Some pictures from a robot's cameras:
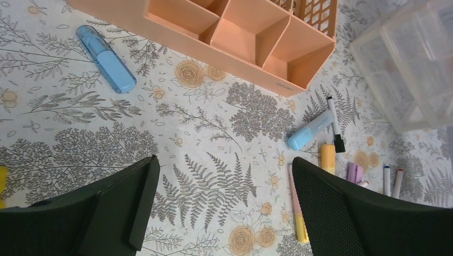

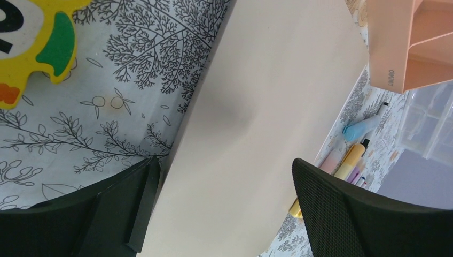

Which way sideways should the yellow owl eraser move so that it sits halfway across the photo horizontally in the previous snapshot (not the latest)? left
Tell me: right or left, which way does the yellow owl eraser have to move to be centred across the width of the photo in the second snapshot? right
